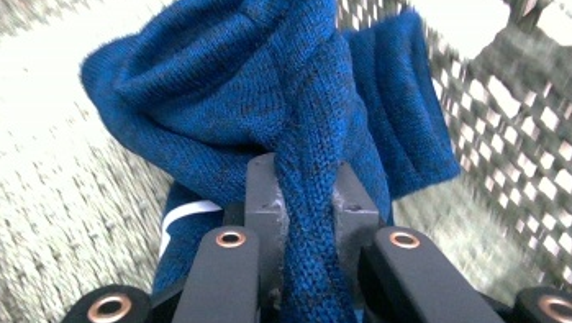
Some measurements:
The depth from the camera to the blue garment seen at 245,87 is 4.4 in.
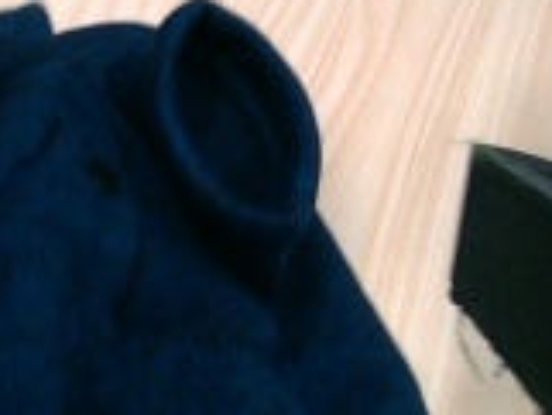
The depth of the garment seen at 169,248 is 8.0 in.
